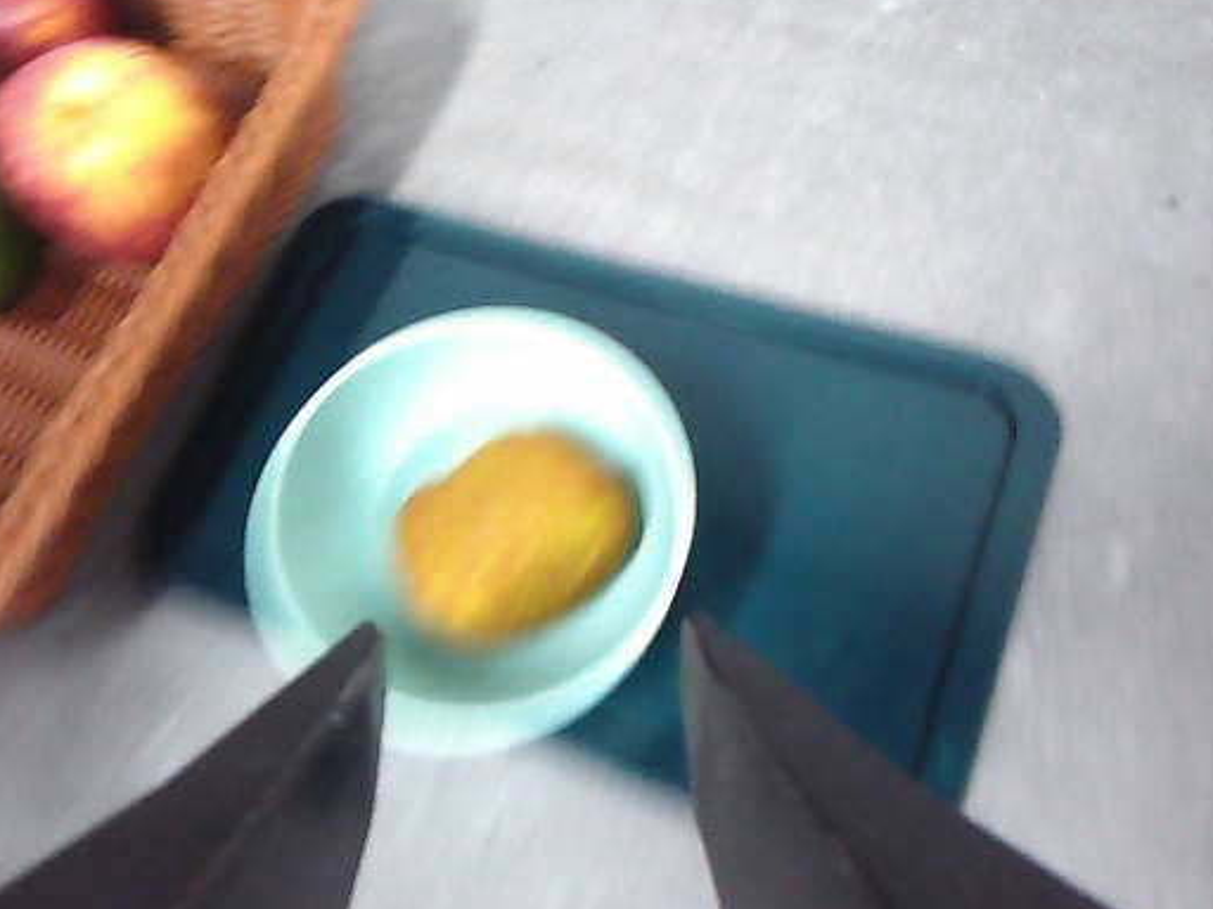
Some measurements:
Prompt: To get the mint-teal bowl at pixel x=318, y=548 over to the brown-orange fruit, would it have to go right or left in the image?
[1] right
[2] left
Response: 1

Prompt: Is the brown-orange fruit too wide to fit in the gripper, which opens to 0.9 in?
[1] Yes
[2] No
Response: 1

